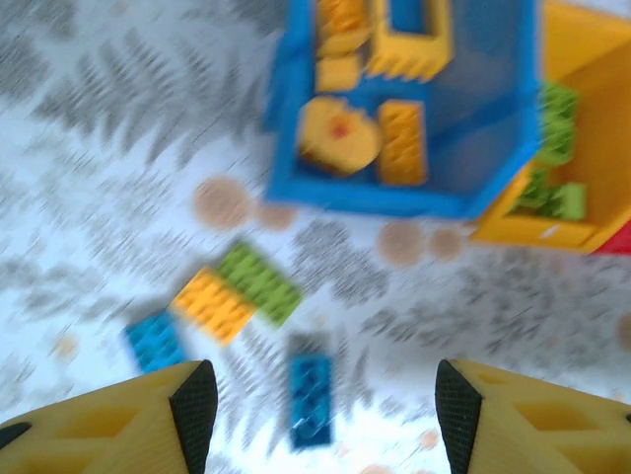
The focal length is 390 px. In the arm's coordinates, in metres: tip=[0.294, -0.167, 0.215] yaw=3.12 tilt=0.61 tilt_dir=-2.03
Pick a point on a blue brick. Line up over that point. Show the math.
Blue brick: at (310, 369)
Where the gripper would land: (251, 312)
Error right in the picture ~ 0.040 m
Error up in the picture ~ -0.042 m
Picture right, in the arm's axes = (cos(yaw), sin(yaw)) = (cos(3.12), sin(3.12)) = (-1.000, 0.022)
Picture up, in the arm's axes = (-sin(yaw), cos(yaw)) = (-0.022, -1.000)
Move = error right * picture right + error up * picture up = 0.040 * (-1.000, 0.022) + (-0.042) * (-0.022, -1.000) = (-0.039, 0.043) m
Goal = tip + move = (0.294, -0.167) + (-0.039, 0.043) = (0.255, -0.124) m
Distance to move = sqrt((-0.039)**2 + 0.043**2) = 0.058 m
Lined up before moving (within 0.02 m)? 0.058 >= 0.02, so no
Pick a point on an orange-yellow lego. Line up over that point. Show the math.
Orange-yellow lego: at (207, 300)
Where the gripper would land: (251, 312)
Error right in the picture ~ -0.030 m
Error up in the picture ~ 0.008 m
Picture right, in the arm's axes = (cos(yaw), sin(yaw)) = (cos(3.12), sin(3.12)) = (-1.000, 0.022)
Picture up, in the arm's axes = (-sin(yaw), cos(yaw)) = (-0.022, -1.000)
Move = error right * picture right + error up * picture up = -0.030 * (-1.000, 0.022) + 0.008 * (-0.022, -1.000) = (0.030, -0.009) m
Goal = tip + move = (0.294, -0.167) + (0.030, -0.009) = (0.324, -0.176) m
Distance to move = sqrt(0.030**2 + (-0.009)**2) = 0.031 m
Lined up before moving (within 0.02 m)? 0.031 >= 0.02, so no
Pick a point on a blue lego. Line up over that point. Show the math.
Blue lego: at (152, 338)
Where the gripper would land: (251, 312)
Error right in the picture ~ -0.065 m
Error up in the picture ~ -0.014 m
Picture right, in the arm's axes = (cos(yaw), sin(yaw)) = (cos(3.12), sin(3.12)) = (-1.000, 0.022)
Picture up, in the arm's axes = (-sin(yaw), cos(yaw)) = (-0.022, -1.000)
Move = error right * picture right + error up * picture up = -0.065 * (-1.000, 0.022) + (-0.014) * (-0.022, -1.000) = (0.065, 0.013) m
Goal = tip + move = (0.294, -0.167) + (0.065, 0.013) = (0.359, -0.154) m
Distance to move = sqrt(0.065**2 + 0.013**2) = 0.066 m
Lined up before moving (within 0.02 m)? 0.066 >= 0.02, so no
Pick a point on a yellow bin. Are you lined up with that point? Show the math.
Yellow bin: at (586, 41)
Where the gripper would land: (251, 312)
Error right in the picture ~ 0.262 m
Error up in the picture ~ 0.207 m
Picture right, in the arm's axes = (cos(yaw), sin(yaw)) = (cos(3.12), sin(3.12)) = (-1.000, 0.022)
Picture up, in the arm's axes = (-sin(yaw), cos(yaw)) = (-0.022, -1.000)
Move = error right * picture right + error up * picture up = 0.262 * (-1.000, 0.022) + 0.207 * (-0.022, -1.000) = (-0.267, -0.201) m
Goal = tip + move = (0.294, -0.167) + (-0.267, -0.201) = (0.027, -0.368) m
Distance to move = sqrt((-0.267)**2 + (-0.201)**2) = 0.334 m
Lined up (within 0.02 m)? 0.334 >= 0.02, so no
